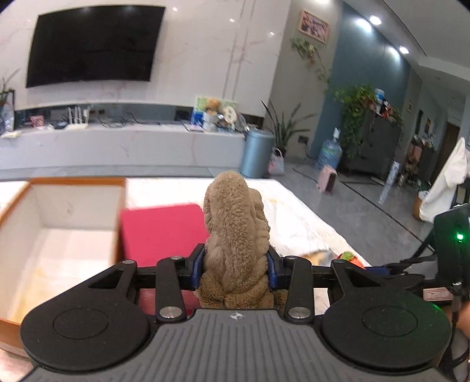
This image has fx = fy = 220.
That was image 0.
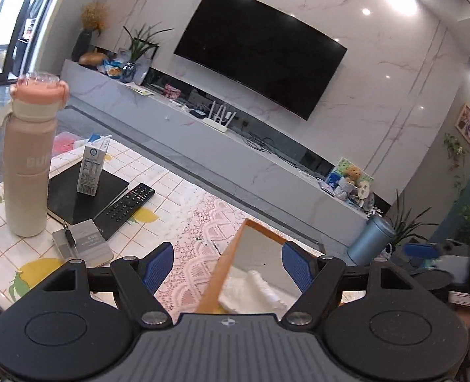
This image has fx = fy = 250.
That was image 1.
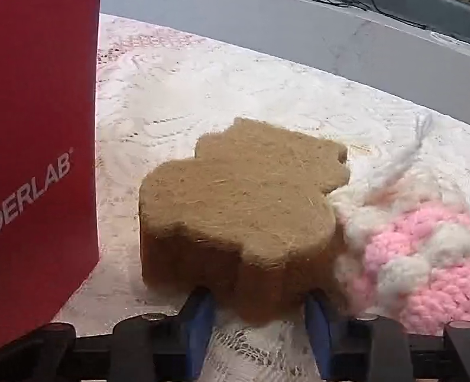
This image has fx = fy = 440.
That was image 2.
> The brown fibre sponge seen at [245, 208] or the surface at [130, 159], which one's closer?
brown fibre sponge seen at [245, 208]
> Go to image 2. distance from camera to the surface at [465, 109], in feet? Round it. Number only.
4
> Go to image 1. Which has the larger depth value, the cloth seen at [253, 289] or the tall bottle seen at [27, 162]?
cloth
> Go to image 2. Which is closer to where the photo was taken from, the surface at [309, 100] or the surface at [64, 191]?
surface at [64, 191]
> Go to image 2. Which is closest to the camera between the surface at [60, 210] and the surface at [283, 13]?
surface at [60, 210]
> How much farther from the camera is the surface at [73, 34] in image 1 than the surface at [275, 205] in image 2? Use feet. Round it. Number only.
5
